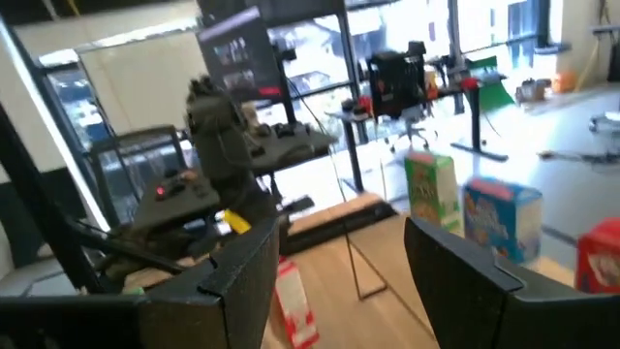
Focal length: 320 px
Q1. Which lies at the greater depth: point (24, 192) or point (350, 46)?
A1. point (350, 46)

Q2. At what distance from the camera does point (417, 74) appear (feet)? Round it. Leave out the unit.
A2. 8

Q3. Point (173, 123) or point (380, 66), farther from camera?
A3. point (173, 123)

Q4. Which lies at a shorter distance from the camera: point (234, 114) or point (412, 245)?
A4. point (412, 245)

